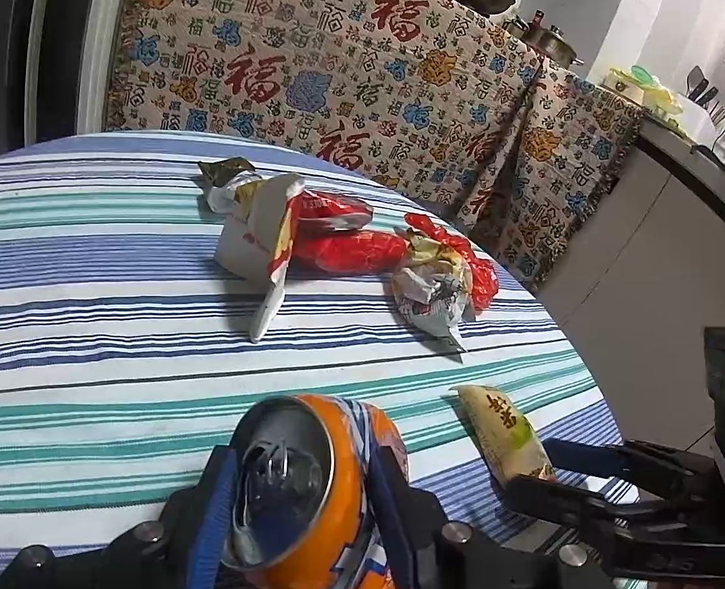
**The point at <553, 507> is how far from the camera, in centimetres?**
The camera is 15.6cm from the point at <553, 507>.

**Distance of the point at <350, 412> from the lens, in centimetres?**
It's roughly 12.1cm from the lens.

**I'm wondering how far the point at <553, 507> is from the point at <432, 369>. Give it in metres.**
About 0.130m.

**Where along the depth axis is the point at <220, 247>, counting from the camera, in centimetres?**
Estimated at 24.8cm.

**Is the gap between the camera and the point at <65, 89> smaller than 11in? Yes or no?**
No

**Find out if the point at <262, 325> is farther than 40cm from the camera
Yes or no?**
No

